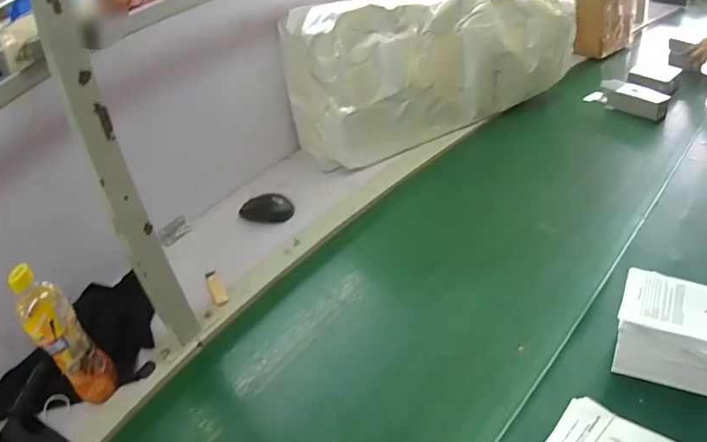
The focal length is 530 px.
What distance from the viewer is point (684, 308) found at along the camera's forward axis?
1.555 feet

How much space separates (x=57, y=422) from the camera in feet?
2.051

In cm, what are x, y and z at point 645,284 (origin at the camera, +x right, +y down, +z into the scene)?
(31.9, 5.9, 51.5)

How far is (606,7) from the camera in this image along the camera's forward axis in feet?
4.415

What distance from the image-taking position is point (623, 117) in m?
1.091

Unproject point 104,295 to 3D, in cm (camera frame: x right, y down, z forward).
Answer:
(-39.6, 9.1, 76.2)

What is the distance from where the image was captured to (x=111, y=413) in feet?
1.979

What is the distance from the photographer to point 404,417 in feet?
1.765

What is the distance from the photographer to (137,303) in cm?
75.5

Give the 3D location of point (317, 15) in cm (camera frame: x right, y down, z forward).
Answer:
(-7.9, -36.9, 89.6)

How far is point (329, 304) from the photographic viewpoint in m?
0.701

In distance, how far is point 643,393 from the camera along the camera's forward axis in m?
0.484
